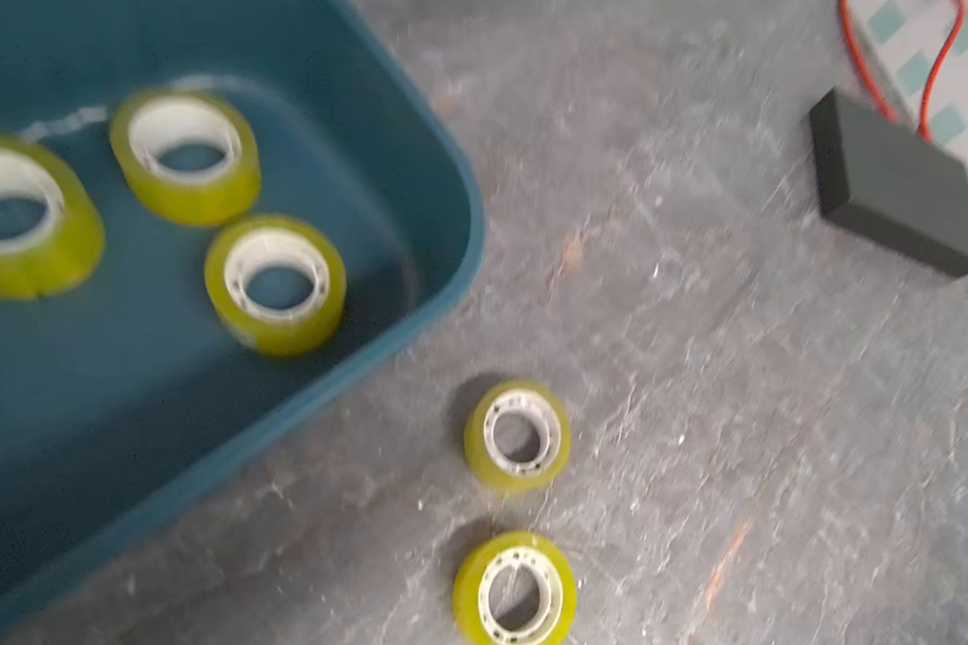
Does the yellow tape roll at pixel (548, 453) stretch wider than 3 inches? No
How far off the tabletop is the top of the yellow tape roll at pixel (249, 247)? It reaches 0.8 inches.
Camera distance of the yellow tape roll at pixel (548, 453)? The camera is 9.4 inches from the yellow tape roll at pixel (548, 453).
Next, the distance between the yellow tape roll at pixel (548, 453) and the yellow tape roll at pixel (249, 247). Roughly 5.6 inches.
